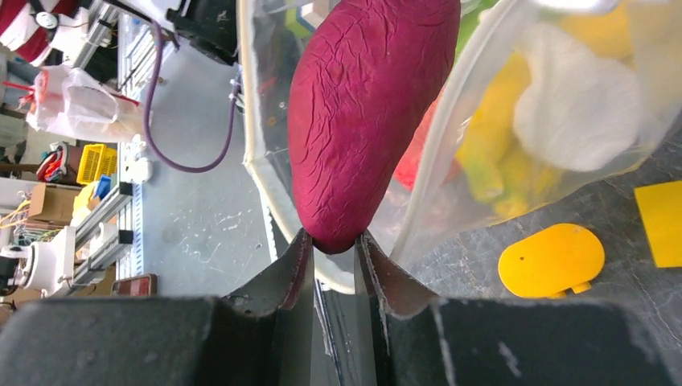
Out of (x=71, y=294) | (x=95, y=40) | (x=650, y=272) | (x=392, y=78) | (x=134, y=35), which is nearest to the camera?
(x=392, y=78)

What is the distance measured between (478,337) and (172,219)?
25.49 inches

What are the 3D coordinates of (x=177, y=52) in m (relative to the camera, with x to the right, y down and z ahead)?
(-0.333, -0.291, 0.710)

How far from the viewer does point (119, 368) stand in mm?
30

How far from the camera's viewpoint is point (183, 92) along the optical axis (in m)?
0.659

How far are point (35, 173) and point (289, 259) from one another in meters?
4.090

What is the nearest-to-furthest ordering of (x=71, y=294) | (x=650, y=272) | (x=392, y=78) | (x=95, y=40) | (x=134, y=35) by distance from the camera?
(x=392, y=78), (x=650, y=272), (x=71, y=294), (x=134, y=35), (x=95, y=40)

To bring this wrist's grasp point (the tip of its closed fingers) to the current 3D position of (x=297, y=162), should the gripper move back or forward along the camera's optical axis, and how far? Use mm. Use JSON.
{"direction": "back", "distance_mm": 27}

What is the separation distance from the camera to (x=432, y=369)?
3.4cm

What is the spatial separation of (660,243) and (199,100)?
632mm

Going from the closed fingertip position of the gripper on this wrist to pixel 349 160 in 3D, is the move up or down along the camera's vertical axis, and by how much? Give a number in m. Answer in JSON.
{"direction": "up", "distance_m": 0.028}

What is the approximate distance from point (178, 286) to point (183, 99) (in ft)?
1.132

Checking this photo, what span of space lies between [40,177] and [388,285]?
393.4cm

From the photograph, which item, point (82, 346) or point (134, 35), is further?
point (134, 35)

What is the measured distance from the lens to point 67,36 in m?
1.098

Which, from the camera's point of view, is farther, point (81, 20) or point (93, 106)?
point (81, 20)

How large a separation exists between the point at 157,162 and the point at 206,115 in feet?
0.555

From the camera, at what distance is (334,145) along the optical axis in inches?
4.54

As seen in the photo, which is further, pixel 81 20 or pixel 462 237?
pixel 81 20

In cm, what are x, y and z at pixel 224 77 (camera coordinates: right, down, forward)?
(-19.0, -19.4, 57.5)

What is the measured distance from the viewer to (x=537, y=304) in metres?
0.034

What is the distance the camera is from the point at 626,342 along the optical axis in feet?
0.103

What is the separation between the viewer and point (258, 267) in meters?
0.440

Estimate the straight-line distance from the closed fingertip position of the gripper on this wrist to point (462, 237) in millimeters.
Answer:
179

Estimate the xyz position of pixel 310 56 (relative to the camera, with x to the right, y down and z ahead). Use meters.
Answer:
(-0.009, -0.046, 0.115)

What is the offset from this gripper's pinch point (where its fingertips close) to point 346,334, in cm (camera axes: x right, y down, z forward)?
(0.8, 12.2, 19.5)

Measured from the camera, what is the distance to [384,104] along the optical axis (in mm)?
112
